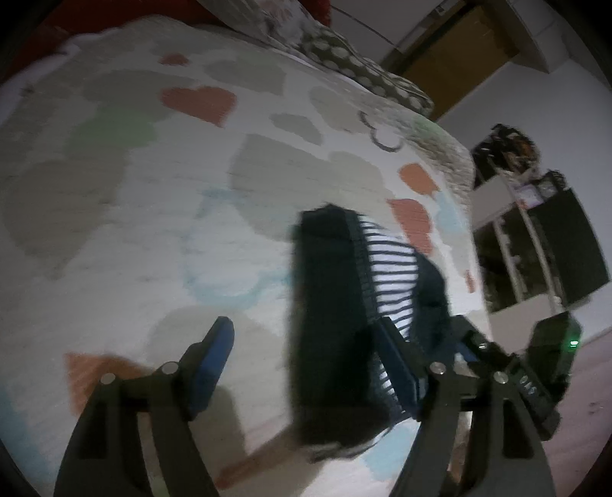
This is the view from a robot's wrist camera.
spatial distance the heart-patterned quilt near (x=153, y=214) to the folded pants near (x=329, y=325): 13.2cm
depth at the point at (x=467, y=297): 30.1cm
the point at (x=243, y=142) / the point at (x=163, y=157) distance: 7.7cm
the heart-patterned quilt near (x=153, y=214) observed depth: 13.1cm
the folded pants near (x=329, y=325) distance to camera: 12.9cm
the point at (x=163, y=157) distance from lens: 14.9cm
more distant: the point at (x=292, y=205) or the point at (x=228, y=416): the point at (x=292, y=205)
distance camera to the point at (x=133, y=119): 14.6cm
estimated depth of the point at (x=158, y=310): 11.2cm
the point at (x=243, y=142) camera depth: 19.5cm
